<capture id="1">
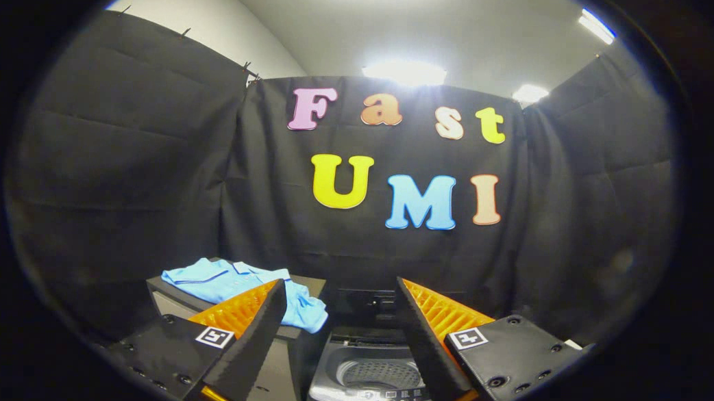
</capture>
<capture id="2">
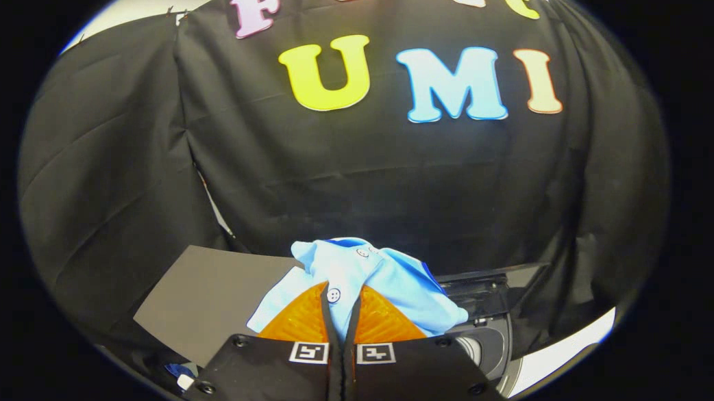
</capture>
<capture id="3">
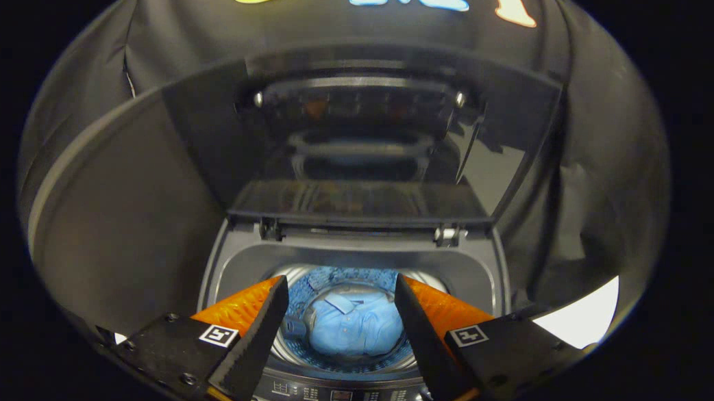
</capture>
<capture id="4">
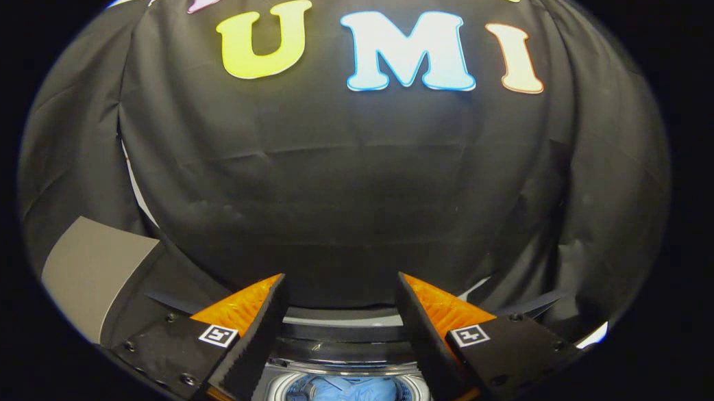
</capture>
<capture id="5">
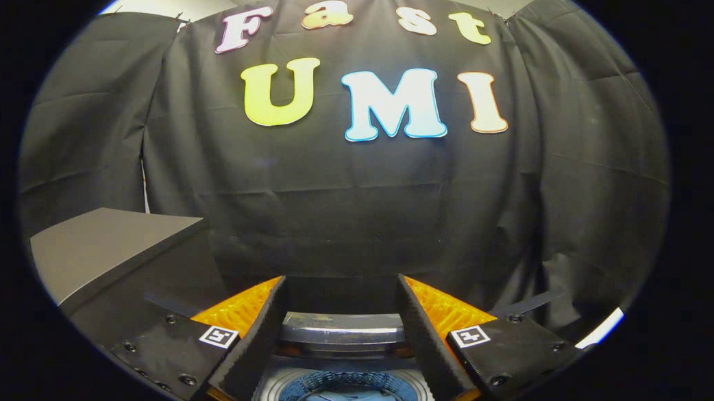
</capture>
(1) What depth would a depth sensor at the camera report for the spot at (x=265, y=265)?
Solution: approx. 80.8 centimeters
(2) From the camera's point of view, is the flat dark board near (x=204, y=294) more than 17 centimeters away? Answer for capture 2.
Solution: yep
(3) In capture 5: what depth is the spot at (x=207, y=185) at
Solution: approx. 74.4 centimeters
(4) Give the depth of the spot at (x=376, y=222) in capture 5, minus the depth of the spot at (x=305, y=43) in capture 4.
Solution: 31.2 centimeters
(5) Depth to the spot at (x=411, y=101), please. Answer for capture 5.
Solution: approx. 69.3 centimeters
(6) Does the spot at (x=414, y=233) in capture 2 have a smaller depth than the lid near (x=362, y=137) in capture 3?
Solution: nope
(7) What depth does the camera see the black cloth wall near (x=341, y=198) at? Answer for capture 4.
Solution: approx. 71.9 centimeters
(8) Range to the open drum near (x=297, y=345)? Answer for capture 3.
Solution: approx. 23.0 centimeters
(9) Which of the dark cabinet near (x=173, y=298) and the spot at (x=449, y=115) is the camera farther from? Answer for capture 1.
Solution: the spot at (x=449, y=115)
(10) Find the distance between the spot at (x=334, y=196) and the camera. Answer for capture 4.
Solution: approx. 71.6 centimeters
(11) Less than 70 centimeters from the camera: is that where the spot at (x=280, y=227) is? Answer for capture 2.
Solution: nope
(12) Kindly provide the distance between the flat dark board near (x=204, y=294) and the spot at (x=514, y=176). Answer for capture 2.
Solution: approx. 102.6 centimeters
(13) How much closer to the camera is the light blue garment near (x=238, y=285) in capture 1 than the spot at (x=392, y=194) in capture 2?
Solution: 46.6 centimeters
